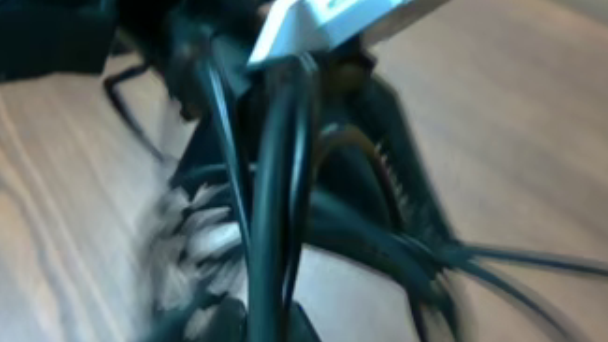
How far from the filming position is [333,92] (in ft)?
0.81

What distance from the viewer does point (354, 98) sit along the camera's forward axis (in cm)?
26.3

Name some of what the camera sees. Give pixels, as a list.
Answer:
- strand (268, 176)

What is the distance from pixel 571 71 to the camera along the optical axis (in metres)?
0.65

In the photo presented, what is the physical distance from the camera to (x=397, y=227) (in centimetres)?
24.2

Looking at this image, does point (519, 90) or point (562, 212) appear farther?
point (519, 90)

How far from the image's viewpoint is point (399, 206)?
0.839 feet

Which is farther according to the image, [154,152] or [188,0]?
[154,152]

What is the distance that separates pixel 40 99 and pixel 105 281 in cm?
29.2

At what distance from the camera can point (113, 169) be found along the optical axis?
67.6 centimetres

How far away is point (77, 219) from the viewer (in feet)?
2.12

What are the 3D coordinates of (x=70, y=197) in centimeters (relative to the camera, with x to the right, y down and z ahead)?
(-26.0, 2.9, 66.5)

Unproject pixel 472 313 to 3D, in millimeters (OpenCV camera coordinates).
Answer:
(139, 117, 530)

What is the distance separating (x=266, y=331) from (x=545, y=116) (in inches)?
23.75

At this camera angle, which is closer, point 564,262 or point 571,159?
point 564,262

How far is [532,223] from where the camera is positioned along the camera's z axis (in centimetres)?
56.5

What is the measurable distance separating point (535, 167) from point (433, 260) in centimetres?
39.0

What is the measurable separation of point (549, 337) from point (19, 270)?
1.646ft
